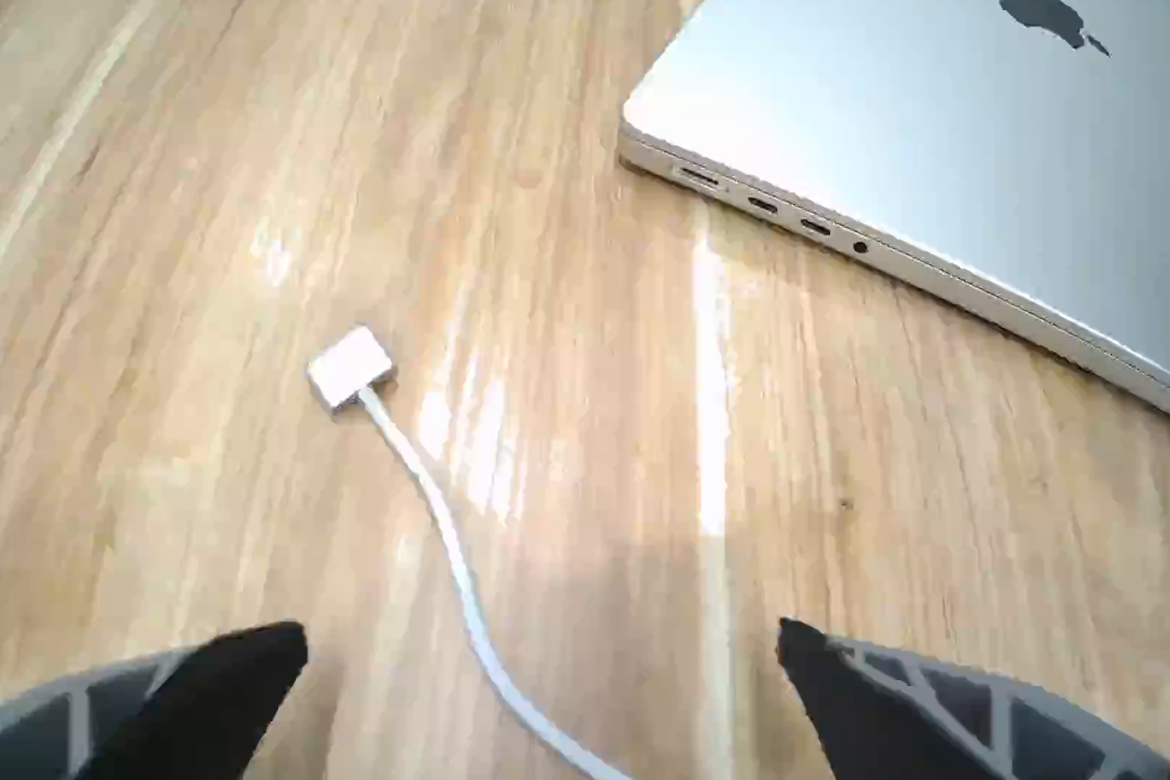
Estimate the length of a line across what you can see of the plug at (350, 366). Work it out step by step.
Actual size ≈ 1.8 cm
Endpoints: (316, 391), (382, 345)
Apparent size = √((382 - 316)² + (391 - 345)²) = 80 px
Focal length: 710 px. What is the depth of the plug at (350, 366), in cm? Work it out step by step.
Distance from the camera = focal length · actual size / apparent size = 710 · 1.8 / 80 = 16.0 cm
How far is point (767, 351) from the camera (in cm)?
17.6
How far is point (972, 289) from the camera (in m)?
0.17
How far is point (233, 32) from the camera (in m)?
0.23
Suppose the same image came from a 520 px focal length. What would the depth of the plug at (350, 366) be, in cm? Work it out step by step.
Distance from the camera = focal length · actual size / apparent size = 520 · 1.8 / 80 = 11.7 cm
